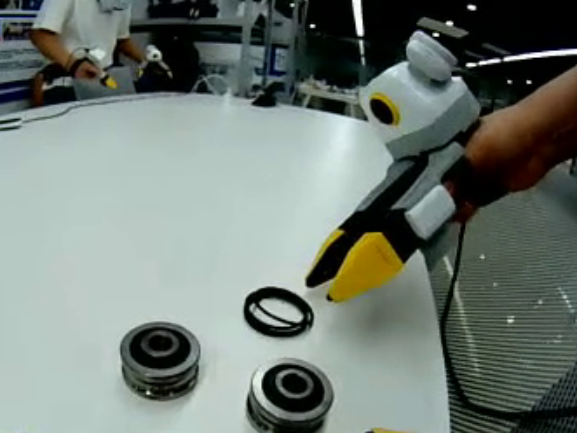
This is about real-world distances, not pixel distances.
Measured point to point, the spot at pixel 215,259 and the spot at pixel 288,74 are 358.2 centimetres apart.
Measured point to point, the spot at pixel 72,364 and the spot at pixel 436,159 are 26.0 centimetres apart.
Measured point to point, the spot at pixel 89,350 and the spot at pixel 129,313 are 4.1 centimetres apart.
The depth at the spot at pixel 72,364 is 16.3 centimetres.
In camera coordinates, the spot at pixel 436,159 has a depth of 23.8 centimetres.
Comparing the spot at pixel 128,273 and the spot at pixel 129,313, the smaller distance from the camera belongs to the spot at pixel 129,313.
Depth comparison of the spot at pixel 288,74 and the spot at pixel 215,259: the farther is the spot at pixel 288,74.
